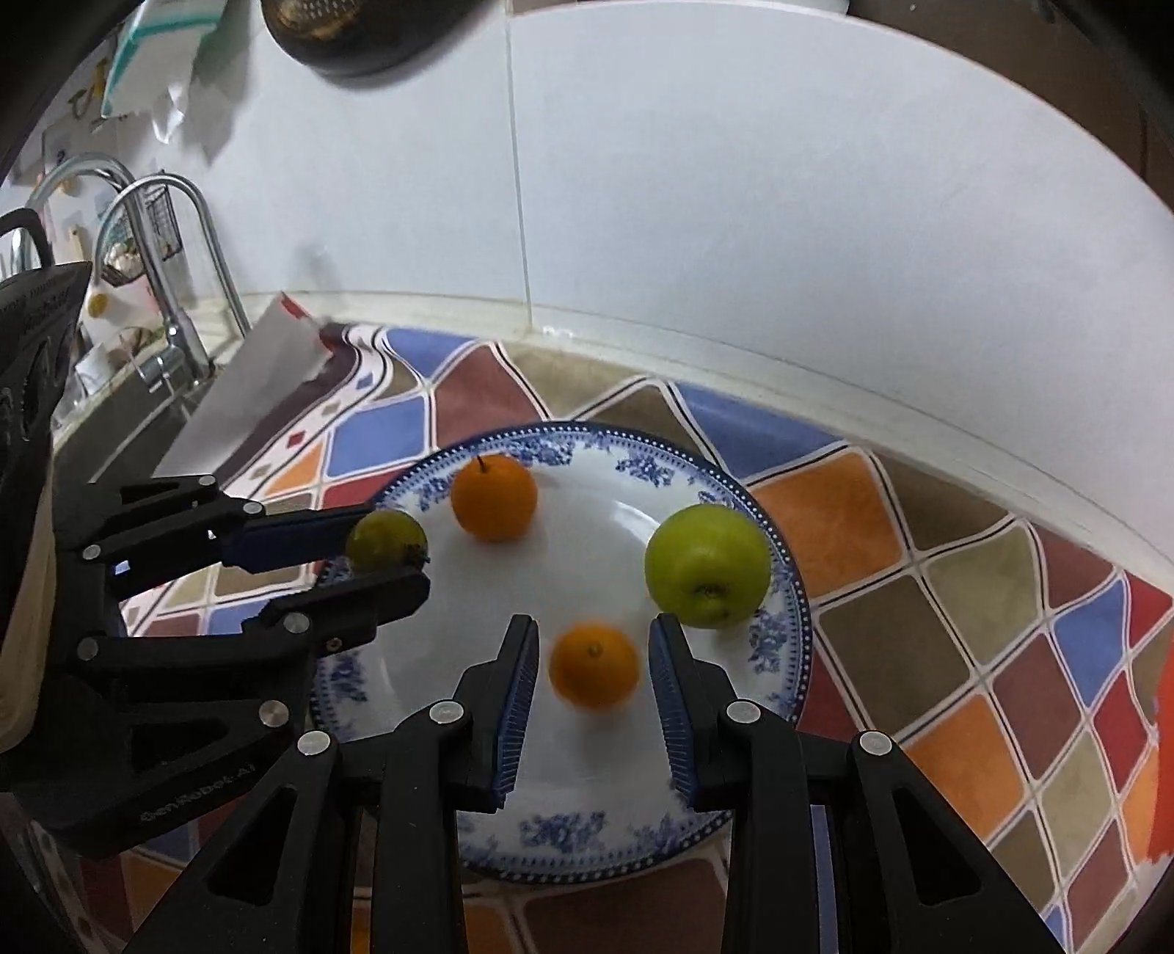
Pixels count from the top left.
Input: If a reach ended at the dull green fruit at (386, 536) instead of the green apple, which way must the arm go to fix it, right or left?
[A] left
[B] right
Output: [B]
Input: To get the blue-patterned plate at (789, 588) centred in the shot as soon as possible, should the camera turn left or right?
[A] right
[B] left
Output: [A]
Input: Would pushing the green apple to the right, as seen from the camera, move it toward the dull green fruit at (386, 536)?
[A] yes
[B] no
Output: [B]
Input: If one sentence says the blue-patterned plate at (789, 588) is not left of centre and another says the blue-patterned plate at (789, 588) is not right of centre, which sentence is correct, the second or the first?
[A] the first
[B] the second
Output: [A]
